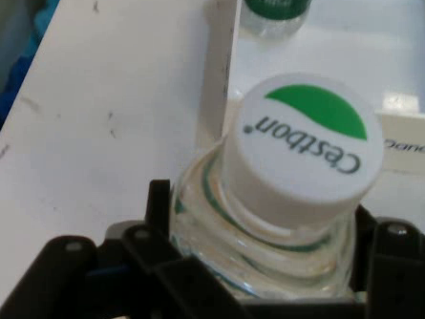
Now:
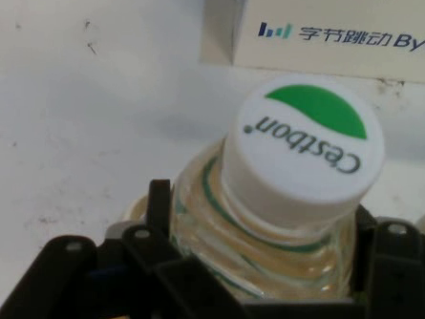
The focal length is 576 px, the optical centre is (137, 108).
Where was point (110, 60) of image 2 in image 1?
[127, 144]
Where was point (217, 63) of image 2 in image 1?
[208, 148]
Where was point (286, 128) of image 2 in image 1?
moved
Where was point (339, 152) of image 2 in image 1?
moved
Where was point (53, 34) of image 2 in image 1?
[85, 123]
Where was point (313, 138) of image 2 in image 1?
moved
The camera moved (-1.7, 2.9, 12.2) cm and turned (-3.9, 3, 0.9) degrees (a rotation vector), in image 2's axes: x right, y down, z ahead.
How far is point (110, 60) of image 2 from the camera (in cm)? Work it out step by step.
Same point in image 1: (127, 144)
Lens distortion: small
With the camera's turn undone = (127, 144) rotated by (3.9, -3, -0.9) degrees = (97, 105)
Parallax in y = 105 - 60 = 45 px
Pixels from centre = 105 - 108 = -3 px
Depth = (focal length * move down - pixels from centre * move ahead) / parallax = (576 * 2.9 - (-3) * 12.2) / 45 = (1670.4 - (-36.6)) / 45 = 1707 / 45 = 37.9 cm
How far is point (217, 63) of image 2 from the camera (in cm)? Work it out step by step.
Same point in image 1: (208, 148)
Lens distortion: small
With the camera's turn undone = (208, 148) rotated by (3.9, -3, -0.9) degrees = (178, 108)
Parallax in y = 108 - 63 = 45 px
Pixels from centre = 108 - 108 = 0 px
Depth = (focal length * move down - pixels from centre * move ahead) / parallax = (576 * 2.9 - 0 * 12.2) / 45 = (1670.4 - 0) / 45 = 1670.4 / 45 = 37.1 cm
